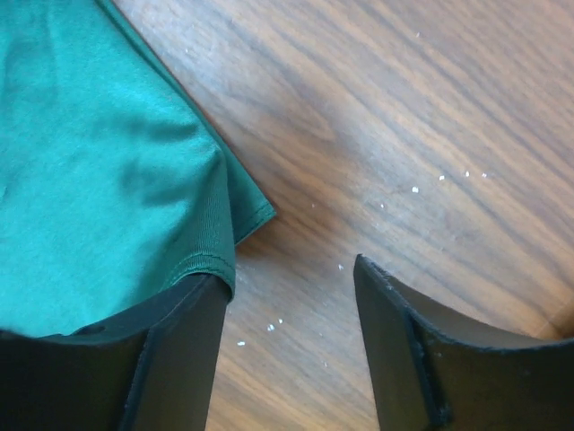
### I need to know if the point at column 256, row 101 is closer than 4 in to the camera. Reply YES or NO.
NO

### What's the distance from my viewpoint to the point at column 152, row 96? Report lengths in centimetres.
I'd estimate 16 cm.

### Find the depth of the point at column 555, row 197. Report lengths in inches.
It's about 7 in away.

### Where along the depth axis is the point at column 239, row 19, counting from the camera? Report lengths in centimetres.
The depth is 16 cm.

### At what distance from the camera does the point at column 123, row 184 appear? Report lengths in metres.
The depth is 0.18 m.

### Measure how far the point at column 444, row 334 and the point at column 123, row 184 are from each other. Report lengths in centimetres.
About 16 cm, straight-line.

